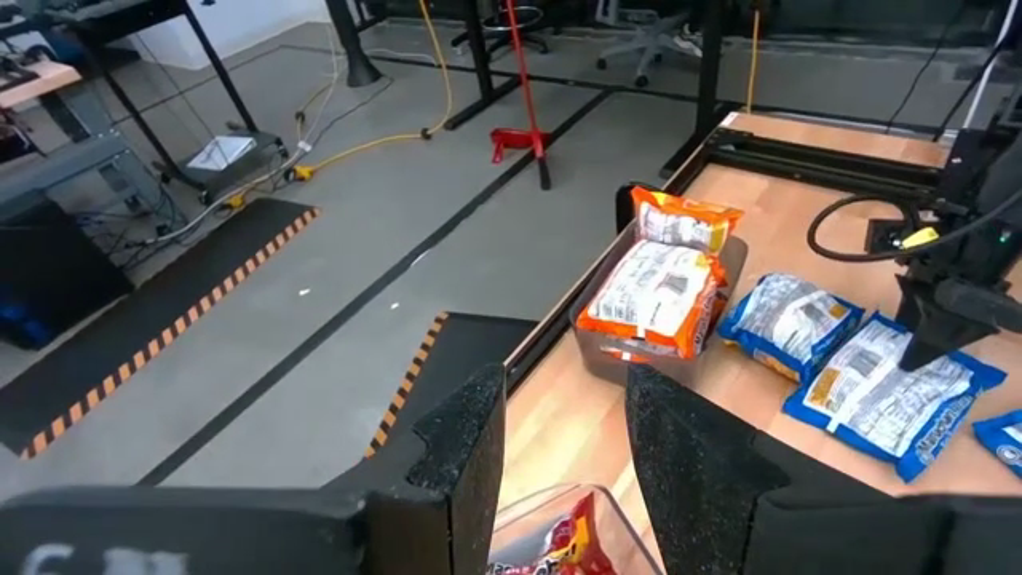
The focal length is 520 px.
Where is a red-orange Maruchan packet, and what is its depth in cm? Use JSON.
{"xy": [687, 222], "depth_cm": 54.4}
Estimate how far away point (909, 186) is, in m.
0.71
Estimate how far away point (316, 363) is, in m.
1.80
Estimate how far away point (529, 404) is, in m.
0.56
